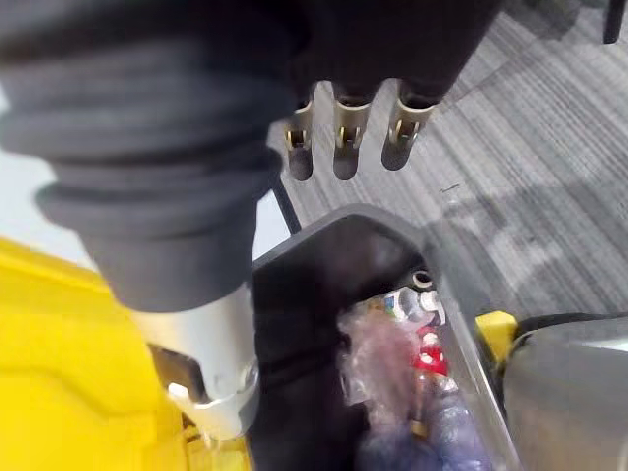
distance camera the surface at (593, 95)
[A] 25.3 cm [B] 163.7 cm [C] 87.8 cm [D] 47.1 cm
D

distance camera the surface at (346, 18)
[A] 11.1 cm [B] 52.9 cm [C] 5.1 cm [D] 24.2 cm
C

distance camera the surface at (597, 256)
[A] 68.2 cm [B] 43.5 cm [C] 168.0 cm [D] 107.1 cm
B

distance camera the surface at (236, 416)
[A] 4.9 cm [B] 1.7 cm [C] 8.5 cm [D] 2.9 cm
C

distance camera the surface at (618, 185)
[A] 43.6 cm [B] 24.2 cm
A

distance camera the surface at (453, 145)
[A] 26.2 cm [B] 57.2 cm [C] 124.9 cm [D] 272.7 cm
B

